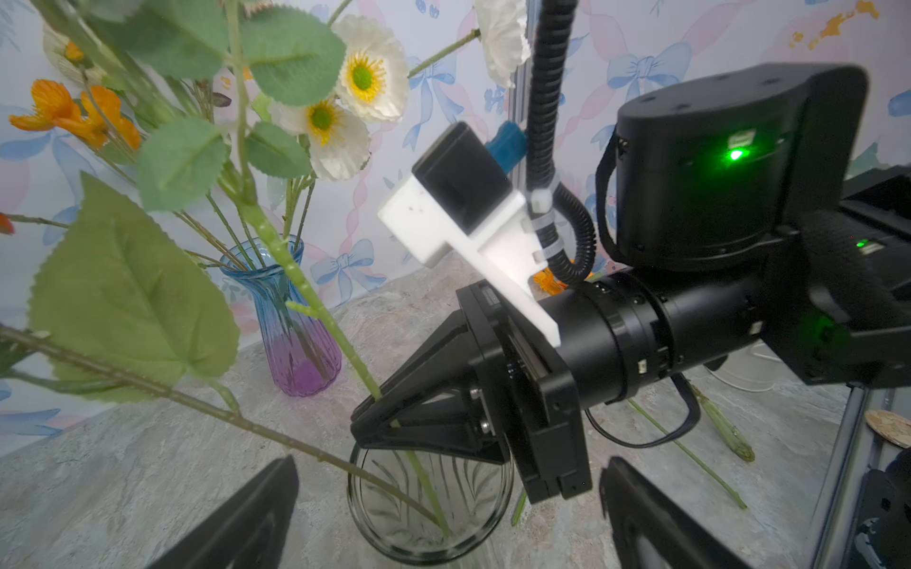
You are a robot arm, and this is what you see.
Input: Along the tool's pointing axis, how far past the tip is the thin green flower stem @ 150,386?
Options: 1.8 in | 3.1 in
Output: 1.8 in
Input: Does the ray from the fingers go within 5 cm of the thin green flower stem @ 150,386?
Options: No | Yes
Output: No
